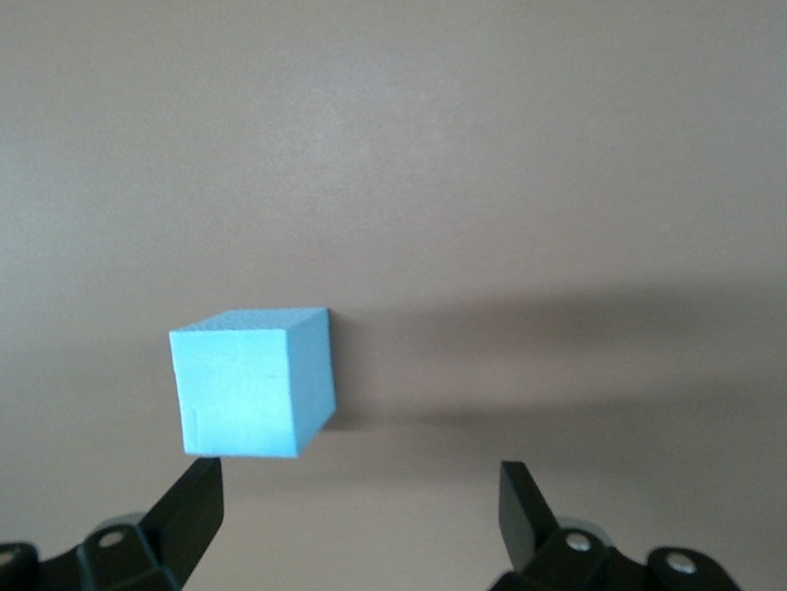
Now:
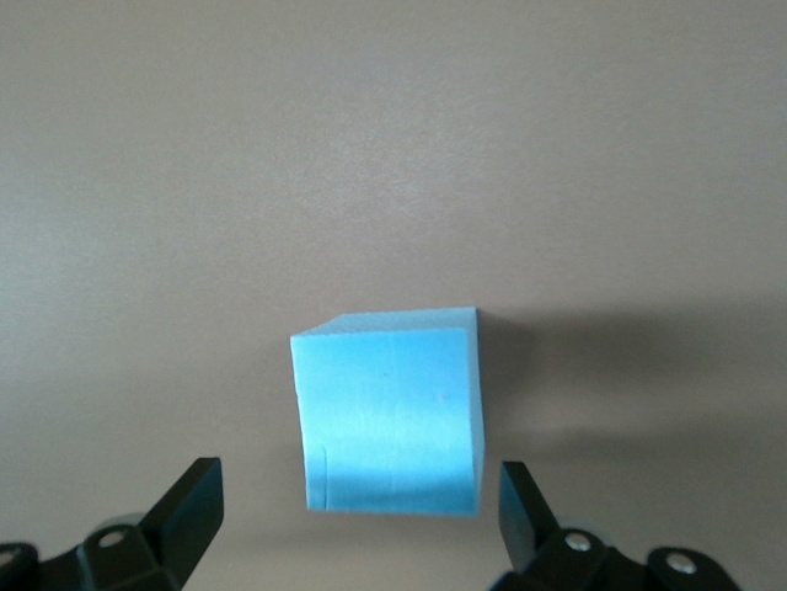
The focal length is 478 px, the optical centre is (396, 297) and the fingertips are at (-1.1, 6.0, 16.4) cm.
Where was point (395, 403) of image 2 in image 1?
[241, 380]
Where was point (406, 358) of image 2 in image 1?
[247, 349]
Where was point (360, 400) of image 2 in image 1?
[218, 378]
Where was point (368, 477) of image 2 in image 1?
[224, 431]
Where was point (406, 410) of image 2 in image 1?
[248, 385]
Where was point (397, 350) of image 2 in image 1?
[241, 343]
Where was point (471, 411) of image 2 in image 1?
[292, 387]
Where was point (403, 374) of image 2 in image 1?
[246, 361]
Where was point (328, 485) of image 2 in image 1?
[198, 436]
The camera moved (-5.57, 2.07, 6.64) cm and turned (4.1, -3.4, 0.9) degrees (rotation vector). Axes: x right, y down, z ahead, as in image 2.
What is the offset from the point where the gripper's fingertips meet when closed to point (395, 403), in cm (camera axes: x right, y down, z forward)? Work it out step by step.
Same point in image 1: (241, 380)
Lens distortion: small
Without the rotation = (241, 380) rotated by (-4.1, 3.4, -0.9) degrees = (271, 416)
Shift in x = 271 − 395 = -124 px
Pixels from centre = 271 − 396 = -125 px
Depth = (focal length × move right − pixels from centre × move ahead) / shift = (478 × (-5.57) − (-125) × 6.64) / (-124) = (-2662.46 − (-830)) / (-124) = -1832.46 / (-124) = 14.8 cm
Right of the camera = (x − centre x) × depth / focal length = (395 − 396) × 14.8 / 478 = 0.0 cm
Down from the camera = (y − centre y) × depth / focal length = (403 − 297) × 14.8 / 478 = 3.3 cm
Offset = (right, down, depth) − fingertips = (0.0, 3.3, 14.8) − (-1.1, 6.0, 16.4) = (1.1, -2.7, -1.6) cm
Between the fingers? no
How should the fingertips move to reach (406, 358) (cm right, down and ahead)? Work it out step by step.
Same point in image 1: (247, 349)
Lens distortion: small
Without the rotation = (247, 349) rotated by (-4.1, 3.4, -0.9) degrees = (277, 385)
Shift in x = 277 − 406 = -129 px
Pixels from centre = 277 − 396 = -119 px
Depth = (focal length × move right − pixels from centre × move ahead) / shift = (478 × (-5.57) − (-119) × 6.64) / (-129) = (-2662.46 − (-790.16)) / (-129) = -1872.3 / (-129) = 14.5 cm
Right of the camera = (x − centre x) × depth / focal length = (406 − 396) × 14.5 / 478 = 0.3 cm
Down from the camera = (y − centre y) × depth / focal length = (358 − 297) × 14.5 / 478 = 1.9 cm
Offset = (right, down, depth) − fingertips = (0.3, 1.9, 14.5) − (-1.1, 6.0, 16.4) = (1.4, -4.1, -1.9) cm
Between the fingers? no
